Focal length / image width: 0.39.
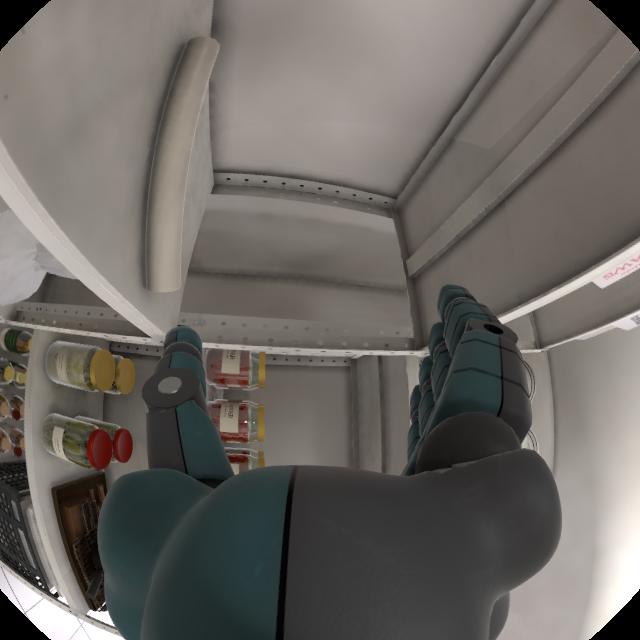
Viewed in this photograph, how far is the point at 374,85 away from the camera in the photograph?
28.1cm

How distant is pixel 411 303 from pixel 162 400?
461 mm

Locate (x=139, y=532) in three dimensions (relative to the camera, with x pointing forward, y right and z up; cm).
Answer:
(2.6, -3.3, -3.9)

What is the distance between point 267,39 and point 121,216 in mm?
338

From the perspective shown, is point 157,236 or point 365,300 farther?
point 365,300

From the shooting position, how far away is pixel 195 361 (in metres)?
0.133

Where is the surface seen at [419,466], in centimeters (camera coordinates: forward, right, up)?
(4.8, 2.3, -3.4)

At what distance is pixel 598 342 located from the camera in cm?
83.5

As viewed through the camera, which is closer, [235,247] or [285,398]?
[235,247]

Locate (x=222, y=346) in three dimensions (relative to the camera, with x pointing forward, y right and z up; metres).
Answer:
(0.355, -0.145, -0.039)

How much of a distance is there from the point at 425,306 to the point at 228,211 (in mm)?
521

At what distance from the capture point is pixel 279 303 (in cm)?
89.2

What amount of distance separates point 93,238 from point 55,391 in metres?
0.608

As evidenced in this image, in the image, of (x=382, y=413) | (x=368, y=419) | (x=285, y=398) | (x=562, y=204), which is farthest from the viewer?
(x=285, y=398)

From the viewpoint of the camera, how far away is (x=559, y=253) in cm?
18.5

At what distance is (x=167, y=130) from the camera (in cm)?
16.6

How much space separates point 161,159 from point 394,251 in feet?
2.343

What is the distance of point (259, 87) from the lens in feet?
0.923

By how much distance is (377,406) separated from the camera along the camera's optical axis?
25.54 inches

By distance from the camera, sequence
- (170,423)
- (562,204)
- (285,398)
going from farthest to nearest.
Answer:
1. (285,398)
2. (562,204)
3. (170,423)

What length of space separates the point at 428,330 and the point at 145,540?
0.479m

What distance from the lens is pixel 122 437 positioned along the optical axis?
470 mm

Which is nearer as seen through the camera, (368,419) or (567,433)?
(368,419)
